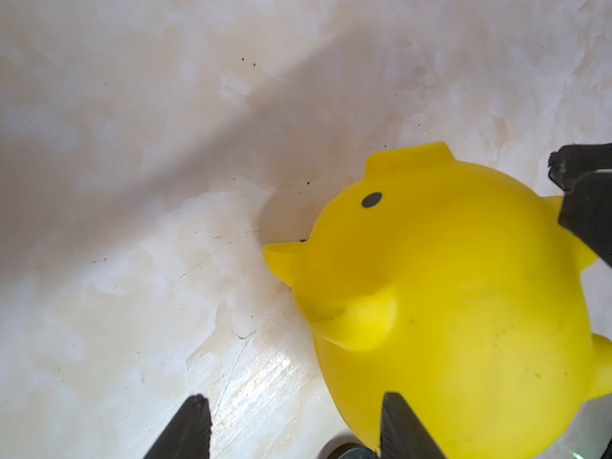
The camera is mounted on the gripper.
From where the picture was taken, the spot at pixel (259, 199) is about 18.3 centimeters away.
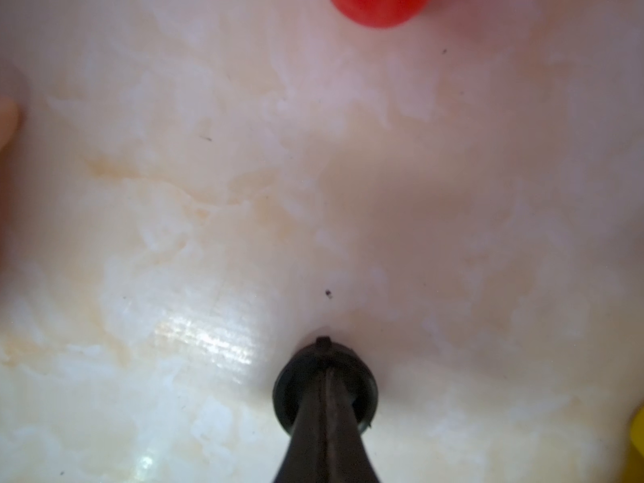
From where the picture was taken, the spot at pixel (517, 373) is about 9.9 centimeters away.
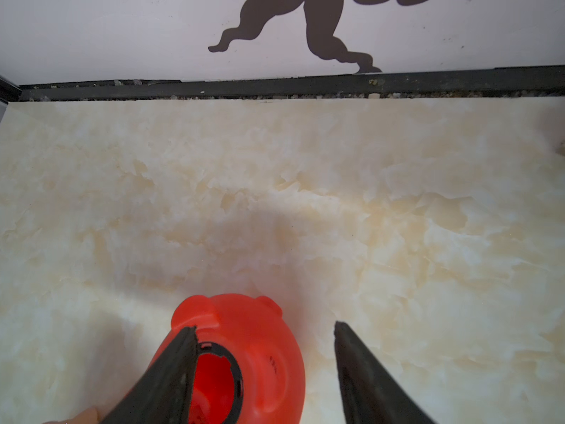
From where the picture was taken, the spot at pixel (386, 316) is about 20.7 centimeters away.
